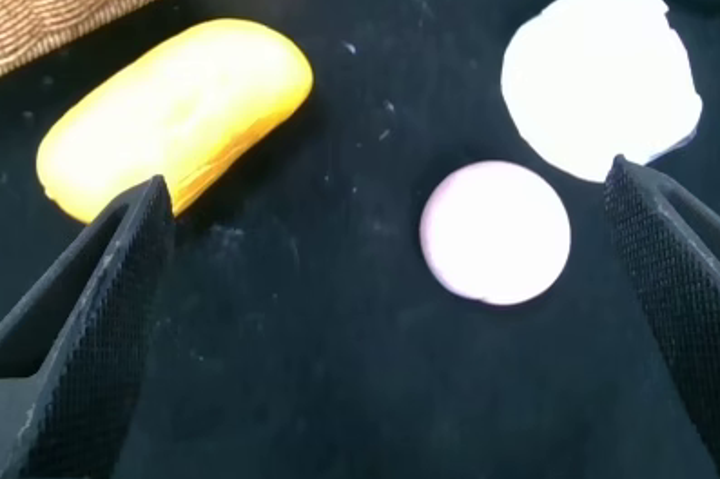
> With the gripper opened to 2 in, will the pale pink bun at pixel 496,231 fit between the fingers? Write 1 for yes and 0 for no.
0
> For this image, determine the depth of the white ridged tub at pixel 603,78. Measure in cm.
approximately 30.3 cm
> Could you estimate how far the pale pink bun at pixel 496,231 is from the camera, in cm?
approximately 26.3 cm
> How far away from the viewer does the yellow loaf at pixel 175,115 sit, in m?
approximately 0.225 m
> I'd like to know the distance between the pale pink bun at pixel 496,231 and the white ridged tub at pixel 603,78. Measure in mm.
approximately 110 mm
